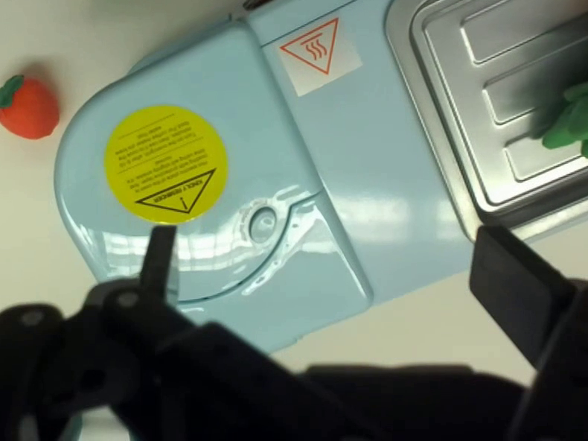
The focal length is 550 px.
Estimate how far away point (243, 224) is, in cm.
29.2
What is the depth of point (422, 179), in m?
0.29
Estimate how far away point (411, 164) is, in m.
0.28
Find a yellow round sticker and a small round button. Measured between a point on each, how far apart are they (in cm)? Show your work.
Yellow round sticker: at (164, 161), depth: about 28.3 cm
Small round button: at (263, 224), depth: about 29.2 cm
Gap across the image: about 6.2 cm
Depth gap = 29.2 - 28.3 = 0.9 cm
Straight-line distance = sqrt(gap across the image^2 + depth gap^2) = sqrt(6.2^2 + 0.9^2) = 6.3 cm
